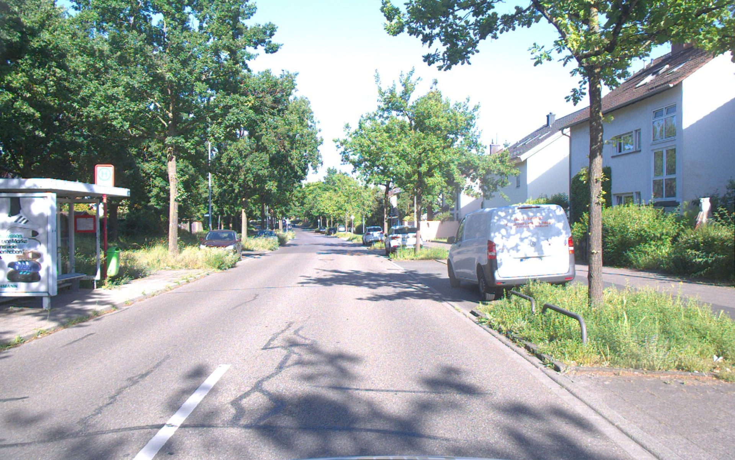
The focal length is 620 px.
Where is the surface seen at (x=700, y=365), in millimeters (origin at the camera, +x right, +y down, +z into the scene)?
(3341, 1356, 6312)

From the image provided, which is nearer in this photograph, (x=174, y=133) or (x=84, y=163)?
(x=174, y=133)

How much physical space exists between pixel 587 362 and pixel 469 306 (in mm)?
5314

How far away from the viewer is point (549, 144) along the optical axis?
4614cm

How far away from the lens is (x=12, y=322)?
10.6 m

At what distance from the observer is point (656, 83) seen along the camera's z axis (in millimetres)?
28247

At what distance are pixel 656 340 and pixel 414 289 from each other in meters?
9.51

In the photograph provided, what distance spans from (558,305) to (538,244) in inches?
150

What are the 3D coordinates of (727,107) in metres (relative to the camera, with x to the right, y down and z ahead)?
(14.76, -4.70, 25.73)

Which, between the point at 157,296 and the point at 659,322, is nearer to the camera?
the point at 659,322

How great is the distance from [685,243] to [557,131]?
30550 mm

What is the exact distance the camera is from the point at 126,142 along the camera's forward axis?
27.4 metres

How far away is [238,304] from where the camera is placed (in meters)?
12.6

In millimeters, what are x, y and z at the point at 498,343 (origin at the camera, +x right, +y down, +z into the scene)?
(1693, 1516, 8392)

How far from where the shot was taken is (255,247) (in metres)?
44.2

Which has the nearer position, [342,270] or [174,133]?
[342,270]

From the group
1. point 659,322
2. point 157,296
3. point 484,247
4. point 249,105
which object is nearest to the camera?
point 659,322

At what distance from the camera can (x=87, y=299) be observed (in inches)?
542

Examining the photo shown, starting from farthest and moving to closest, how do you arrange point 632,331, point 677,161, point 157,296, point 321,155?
point 321,155, point 677,161, point 157,296, point 632,331

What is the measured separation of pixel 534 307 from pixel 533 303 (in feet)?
1.59

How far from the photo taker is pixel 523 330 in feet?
28.2

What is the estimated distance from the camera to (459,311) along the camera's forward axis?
38.2 feet

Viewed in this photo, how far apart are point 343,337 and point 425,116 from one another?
2231 cm
